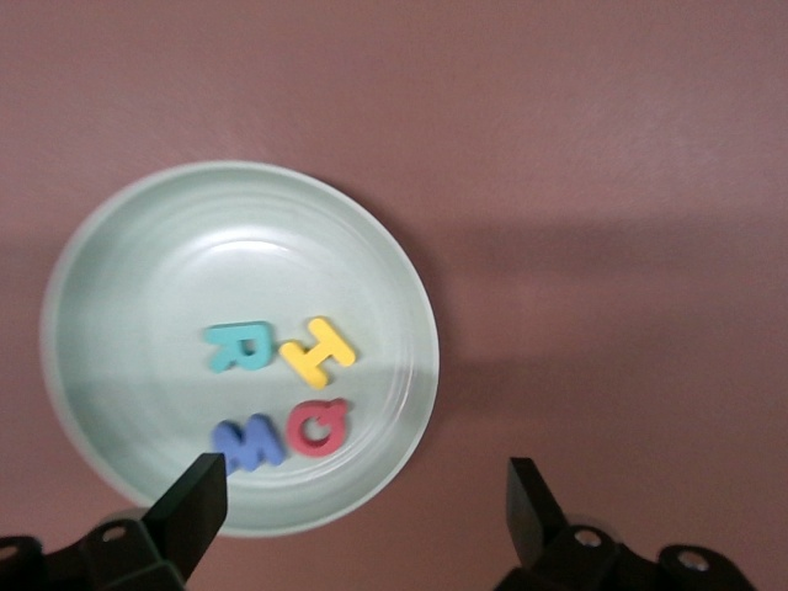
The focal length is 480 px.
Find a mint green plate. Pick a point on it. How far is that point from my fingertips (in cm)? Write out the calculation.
Where the fingertips would meet: at (367, 481), depth ≈ 16.4 cm
Mint green plate: at (206, 245), depth ≈ 25.2 cm
Forward = object depth - fingertip depth = 25.2 - 16.4 = 8.8 cm
Right of the fingertips ≈ -9.1 cm
Down from the fingertips ≈ -9.1 cm
Total distance = √(forward² + right² + down²) = √(8.8² + (-9.1)² + (-9.1)²) = 15.6 cm
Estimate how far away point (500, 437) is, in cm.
28.3
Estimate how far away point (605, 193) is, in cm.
25.6
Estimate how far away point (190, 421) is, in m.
0.272
